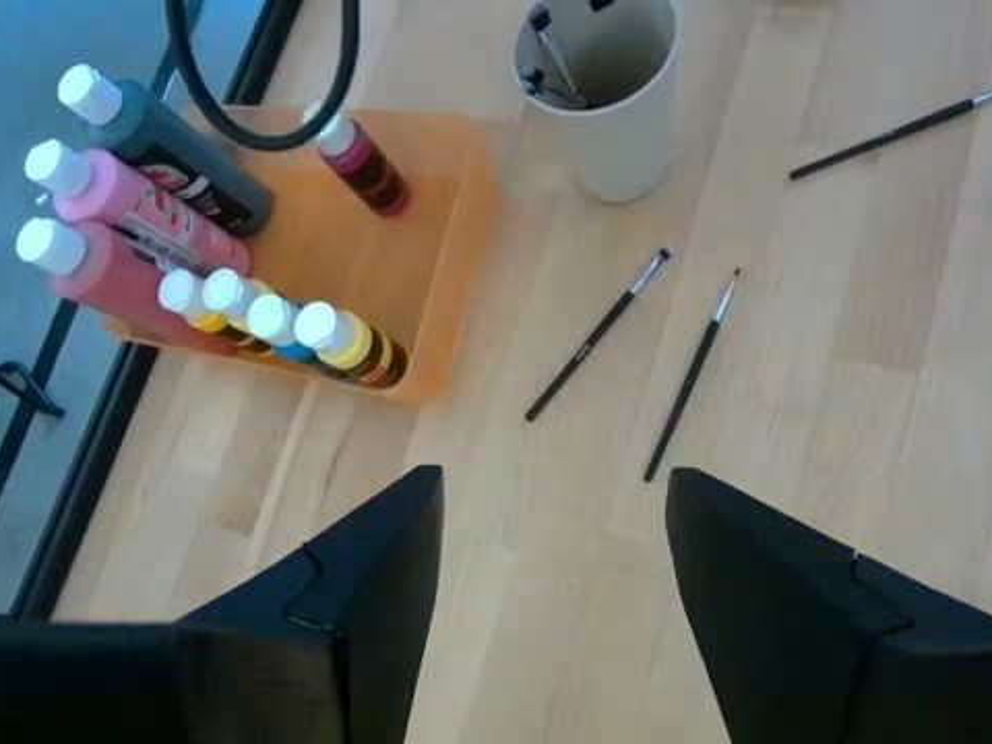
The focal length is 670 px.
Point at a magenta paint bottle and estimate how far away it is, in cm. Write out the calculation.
Location: (106, 195)
Edge pixels: (26, 157), (248, 264)
Size in pixels = √((248 − 26)² + (264 − 157)²) = 246 px
Real size ≈ 16.1 cm
Depth = focal length × real size / size in pixels = 670 × 16.1 / 246 = 43.8 cm
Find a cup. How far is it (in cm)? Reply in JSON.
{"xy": [616, 34], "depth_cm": 37.1}
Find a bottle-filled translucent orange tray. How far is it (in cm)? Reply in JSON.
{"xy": [391, 267], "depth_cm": 48.9}
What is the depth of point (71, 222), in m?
0.40
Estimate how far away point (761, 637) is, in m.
0.08
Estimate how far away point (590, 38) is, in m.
0.38
